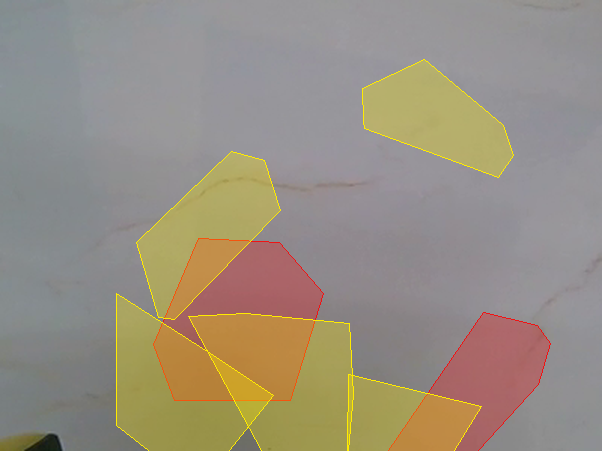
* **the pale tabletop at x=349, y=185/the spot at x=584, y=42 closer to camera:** The pale tabletop at x=349, y=185
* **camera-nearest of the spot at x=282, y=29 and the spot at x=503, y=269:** The spot at x=503, y=269
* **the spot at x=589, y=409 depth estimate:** 23.2 cm
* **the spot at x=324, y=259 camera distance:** 25.8 cm
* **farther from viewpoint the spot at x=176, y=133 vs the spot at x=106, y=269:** The spot at x=176, y=133
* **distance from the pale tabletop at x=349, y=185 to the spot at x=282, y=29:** 12.5 cm
